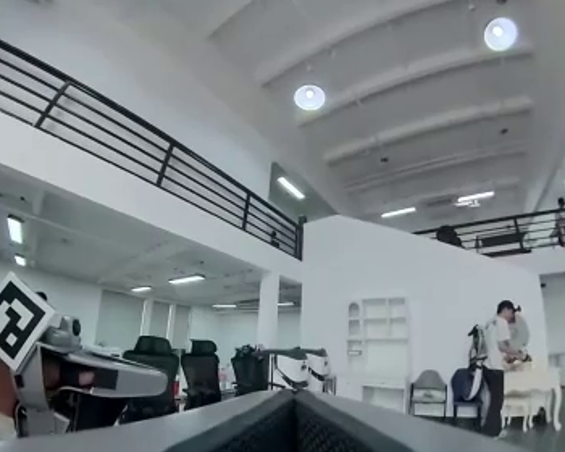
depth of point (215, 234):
3246 mm
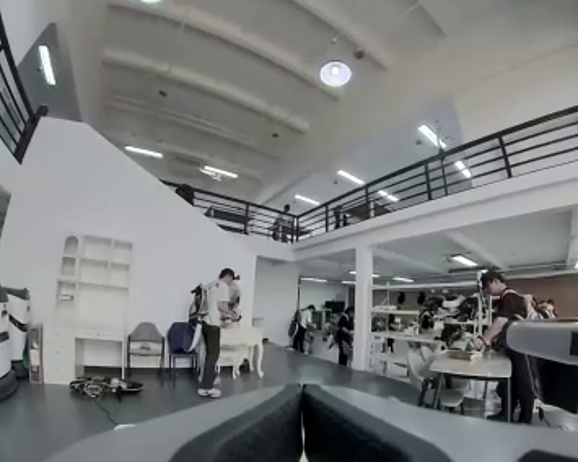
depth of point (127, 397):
1988 mm
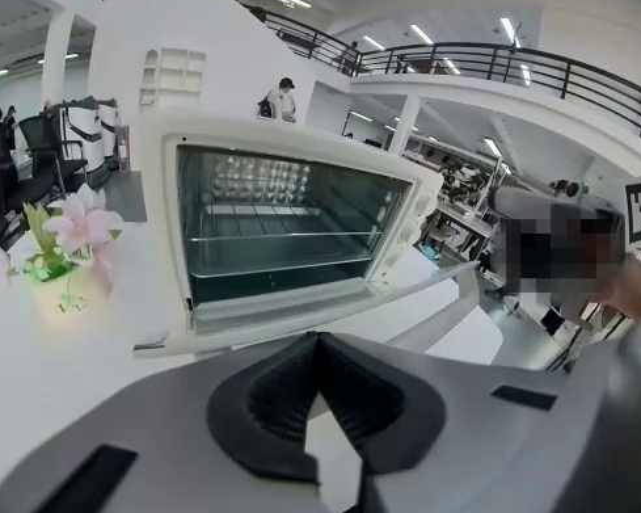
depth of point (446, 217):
1688 mm
